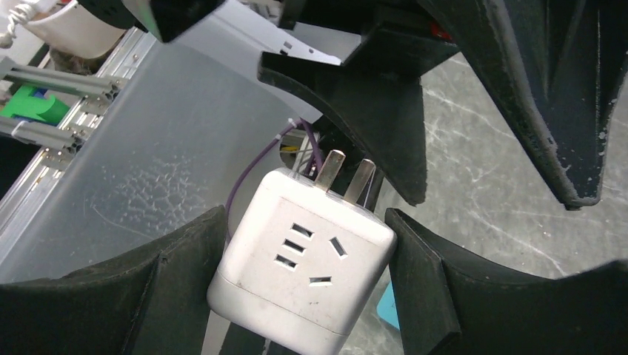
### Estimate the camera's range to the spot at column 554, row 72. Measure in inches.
4.0in

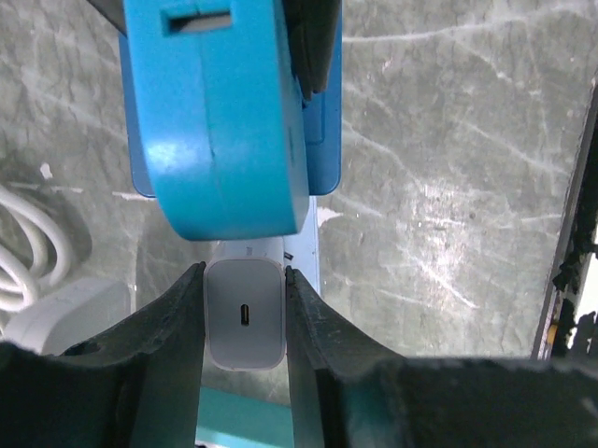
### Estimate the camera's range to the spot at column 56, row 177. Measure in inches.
7.8in

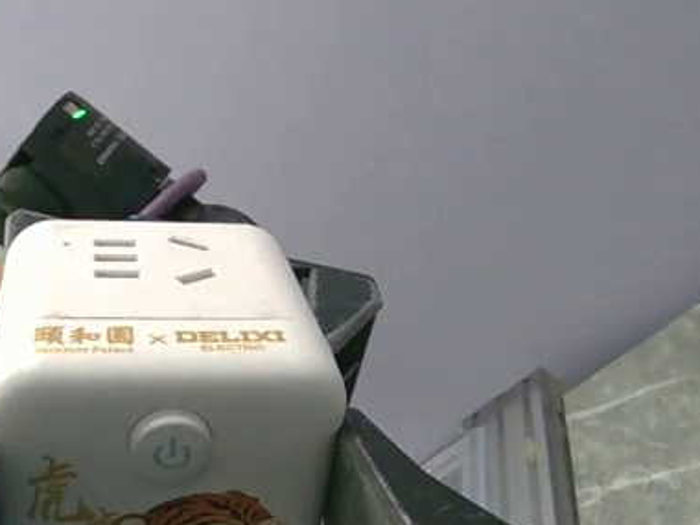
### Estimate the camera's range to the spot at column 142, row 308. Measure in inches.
4.9in

